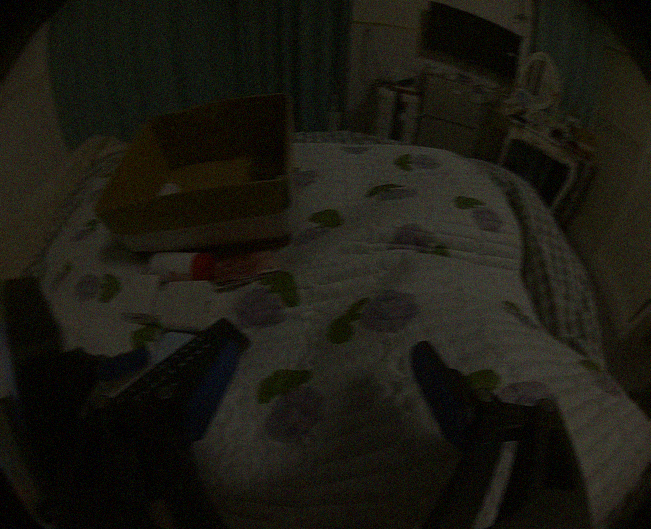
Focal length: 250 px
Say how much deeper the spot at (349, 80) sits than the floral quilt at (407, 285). about 131.3 cm
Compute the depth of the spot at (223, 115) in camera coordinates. about 28.2 cm
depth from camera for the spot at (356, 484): about 9.0 cm
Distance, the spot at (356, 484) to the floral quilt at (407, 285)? about 14.8 cm
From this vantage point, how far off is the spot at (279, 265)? about 25.8 cm
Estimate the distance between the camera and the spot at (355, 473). about 9.6 cm
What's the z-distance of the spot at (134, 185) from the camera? about 24.4 cm
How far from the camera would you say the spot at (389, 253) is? about 23.3 cm
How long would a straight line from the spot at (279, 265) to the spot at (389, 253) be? about 11.2 cm
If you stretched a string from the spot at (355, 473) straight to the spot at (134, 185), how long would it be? about 37.4 cm
